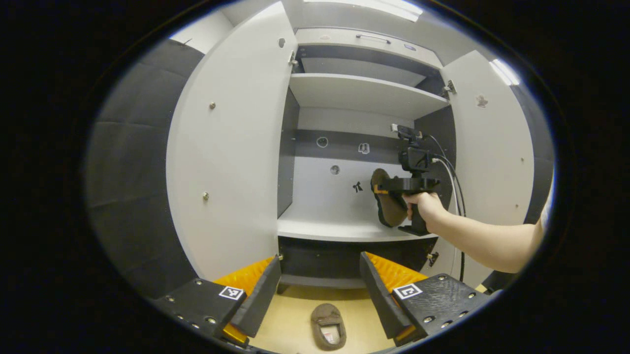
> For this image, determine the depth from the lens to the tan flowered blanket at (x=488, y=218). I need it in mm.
not in view
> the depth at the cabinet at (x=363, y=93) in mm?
392mm
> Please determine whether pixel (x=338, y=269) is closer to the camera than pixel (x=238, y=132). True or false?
false
